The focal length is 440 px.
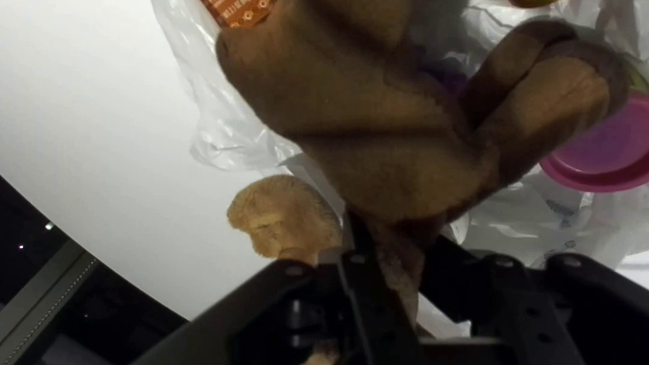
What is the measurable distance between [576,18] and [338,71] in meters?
0.12

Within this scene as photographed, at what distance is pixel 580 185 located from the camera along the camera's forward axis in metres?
0.21

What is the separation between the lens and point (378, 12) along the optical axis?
139 millimetres

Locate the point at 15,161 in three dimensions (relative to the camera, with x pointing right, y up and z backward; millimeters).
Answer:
(-378, 25, -524)

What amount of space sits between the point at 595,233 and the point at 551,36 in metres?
0.13

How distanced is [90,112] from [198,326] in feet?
1.21

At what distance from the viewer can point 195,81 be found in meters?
0.23

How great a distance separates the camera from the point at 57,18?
0.33 metres

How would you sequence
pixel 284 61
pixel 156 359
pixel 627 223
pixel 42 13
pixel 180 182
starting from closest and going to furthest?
pixel 156 359 < pixel 284 61 < pixel 627 223 < pixel 42 13 < pixel 180 182

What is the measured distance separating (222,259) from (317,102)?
0.39m

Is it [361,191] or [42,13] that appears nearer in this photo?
[361,191]

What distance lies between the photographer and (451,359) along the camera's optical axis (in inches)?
3.62

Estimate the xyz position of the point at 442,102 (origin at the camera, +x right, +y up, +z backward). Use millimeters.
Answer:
(39, 26, -147)

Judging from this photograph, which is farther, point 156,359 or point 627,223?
point 627,223

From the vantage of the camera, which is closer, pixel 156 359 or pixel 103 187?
pixel 156 359

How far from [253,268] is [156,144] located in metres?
0.18

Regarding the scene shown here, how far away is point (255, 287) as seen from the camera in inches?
4.40

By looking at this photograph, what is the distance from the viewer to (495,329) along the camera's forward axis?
95 millimetres

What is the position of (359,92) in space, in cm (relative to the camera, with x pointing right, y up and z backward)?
(1.1, 2.9, -14.3)

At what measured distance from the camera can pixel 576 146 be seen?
20.0 centimetres

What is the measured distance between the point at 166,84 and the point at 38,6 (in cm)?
11.3

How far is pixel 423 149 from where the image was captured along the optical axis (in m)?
0.14

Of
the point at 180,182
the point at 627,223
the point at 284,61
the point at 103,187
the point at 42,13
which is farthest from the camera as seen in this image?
the point at 103,187
